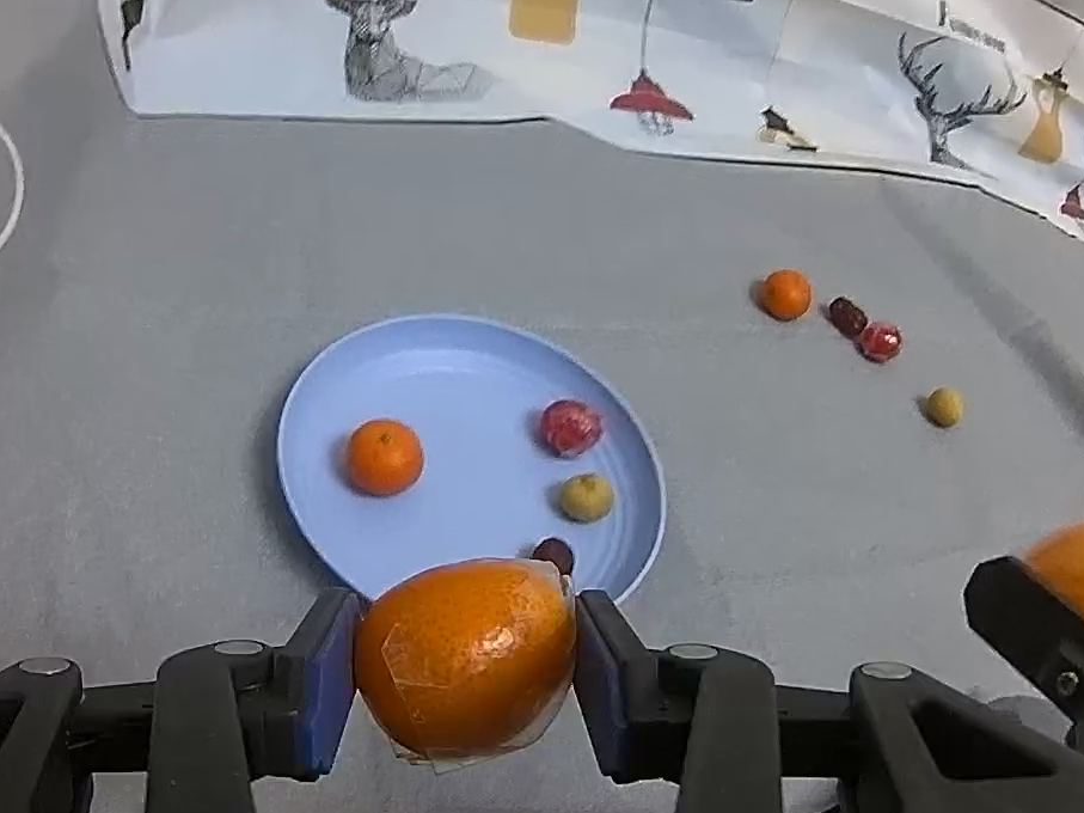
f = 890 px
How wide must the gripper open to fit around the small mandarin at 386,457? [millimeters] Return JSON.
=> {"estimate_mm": 39}
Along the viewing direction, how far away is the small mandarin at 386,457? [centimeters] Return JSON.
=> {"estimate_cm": 42.0}
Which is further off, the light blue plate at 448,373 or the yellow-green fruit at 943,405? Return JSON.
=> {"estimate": "yellow-green fruit"}
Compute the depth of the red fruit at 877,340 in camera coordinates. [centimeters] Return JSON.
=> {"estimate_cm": 59.9}
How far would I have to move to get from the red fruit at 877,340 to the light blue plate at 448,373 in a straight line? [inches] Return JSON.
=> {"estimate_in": 12.9}
